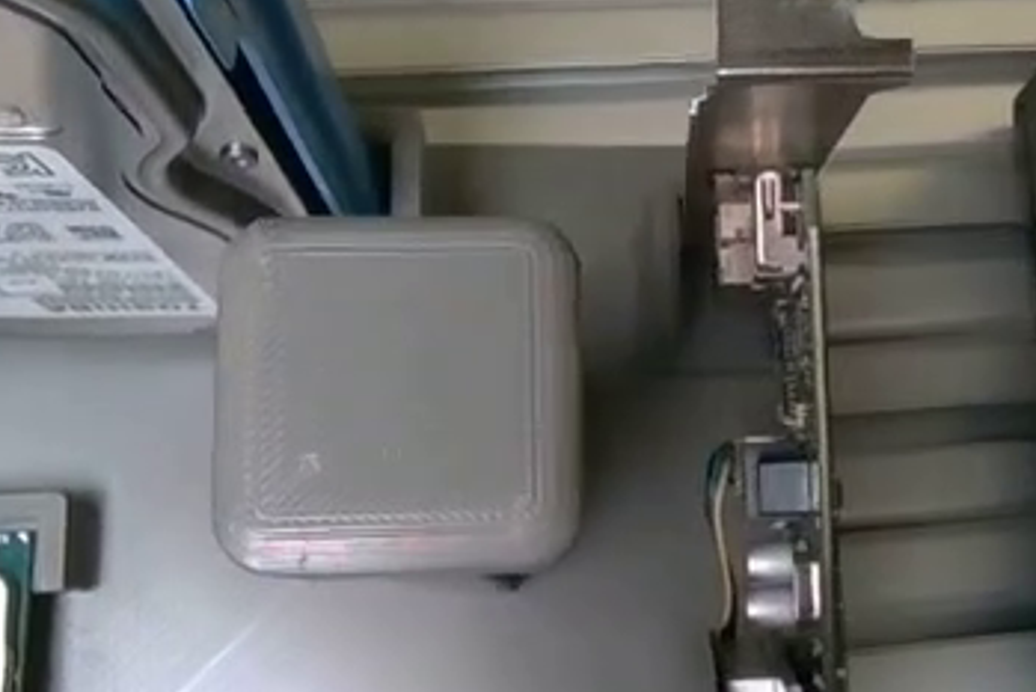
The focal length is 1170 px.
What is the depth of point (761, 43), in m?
0.112
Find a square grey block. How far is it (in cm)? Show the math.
Location: (399, 357)
Edge pixels: (218, 397), (580, 397)
Apparent span = 580 − 218 = 362 px
True span ≈ 2.8 cm
Depth = focal length × true span ÷ apparent span = 1170 × 2.8 ÷ 362 = 9.0 cm
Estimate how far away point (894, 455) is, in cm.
24.4
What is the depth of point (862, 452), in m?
0.244
